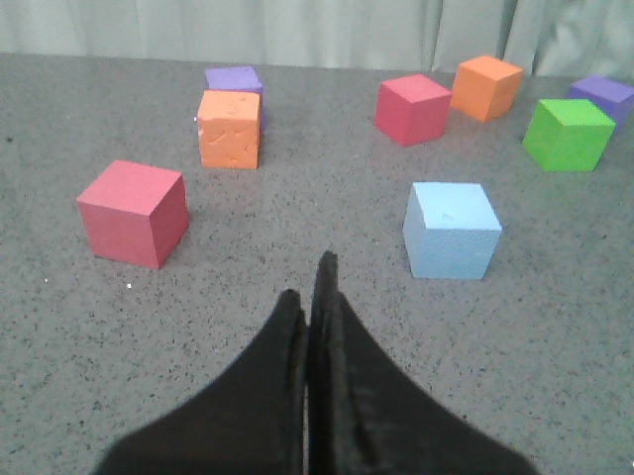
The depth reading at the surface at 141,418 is 30.7 centimetres.
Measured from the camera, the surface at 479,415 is 32.1 centimetres away.
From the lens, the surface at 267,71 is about 72.2 centimetres away.
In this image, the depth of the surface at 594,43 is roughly 74.8 centimetres.
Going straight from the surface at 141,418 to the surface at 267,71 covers 53.8 centimetres.
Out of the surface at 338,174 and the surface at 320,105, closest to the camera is the surface at 338,174.
